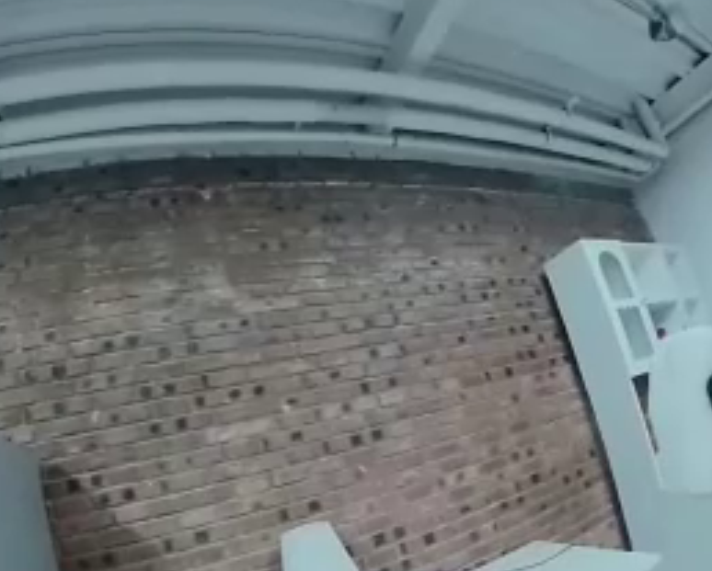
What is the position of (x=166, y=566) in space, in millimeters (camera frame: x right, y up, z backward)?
(-588, -802, -1019)

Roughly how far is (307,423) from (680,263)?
203.9 cm

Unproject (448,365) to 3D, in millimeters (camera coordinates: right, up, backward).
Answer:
(352, -303, -1539)

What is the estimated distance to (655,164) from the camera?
2128mm

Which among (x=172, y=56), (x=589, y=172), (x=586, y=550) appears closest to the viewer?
(x=586, y=550)

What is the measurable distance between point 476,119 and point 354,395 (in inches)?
51.47

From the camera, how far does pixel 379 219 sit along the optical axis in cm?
174.7

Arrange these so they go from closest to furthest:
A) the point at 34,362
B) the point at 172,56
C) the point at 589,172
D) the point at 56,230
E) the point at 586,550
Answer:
the point at 586,550
the point at 34,362
the point at 56,230
the point at 172,56
the point at 589,172

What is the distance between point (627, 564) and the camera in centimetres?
85.0

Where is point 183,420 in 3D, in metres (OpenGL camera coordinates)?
(-0.548, -0.406, -1.223)

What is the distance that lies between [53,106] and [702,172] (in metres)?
3.073

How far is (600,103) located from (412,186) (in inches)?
53.81

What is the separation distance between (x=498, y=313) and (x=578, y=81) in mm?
1410

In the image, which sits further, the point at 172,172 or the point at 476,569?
the point at 172,172

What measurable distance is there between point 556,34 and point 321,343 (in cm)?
176.9

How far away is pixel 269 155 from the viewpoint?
1739 millimetres

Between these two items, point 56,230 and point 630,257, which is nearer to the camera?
point 56,230

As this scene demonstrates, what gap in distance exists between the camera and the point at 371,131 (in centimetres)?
173.7

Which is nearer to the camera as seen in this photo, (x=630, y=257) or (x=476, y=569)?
(x=476, y=569)

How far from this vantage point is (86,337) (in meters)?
1.251

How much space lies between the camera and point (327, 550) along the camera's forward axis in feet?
3.207

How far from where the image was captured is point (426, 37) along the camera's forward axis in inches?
59.81

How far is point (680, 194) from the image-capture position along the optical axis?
208.4 cm
